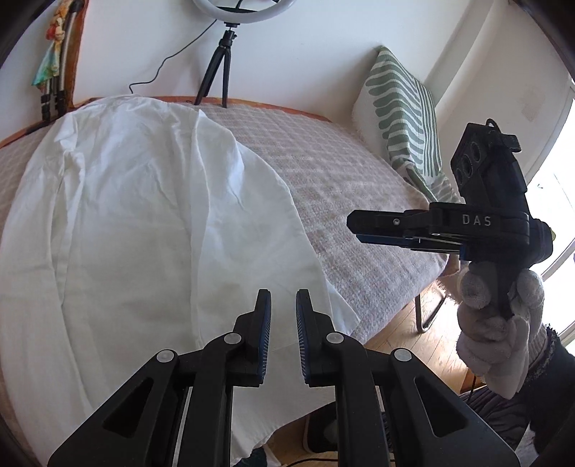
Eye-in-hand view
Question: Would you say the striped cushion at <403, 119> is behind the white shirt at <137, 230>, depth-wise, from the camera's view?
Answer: Yep

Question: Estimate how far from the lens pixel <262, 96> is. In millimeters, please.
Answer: 579 millimeters

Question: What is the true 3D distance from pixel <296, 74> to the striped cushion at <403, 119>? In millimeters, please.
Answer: 390 millimeters

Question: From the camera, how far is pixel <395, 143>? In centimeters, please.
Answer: 63.7 centimeters

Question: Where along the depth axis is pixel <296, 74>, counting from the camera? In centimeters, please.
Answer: 55.6 centimeters

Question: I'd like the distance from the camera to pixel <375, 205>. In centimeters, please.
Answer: 39.1 centimeters

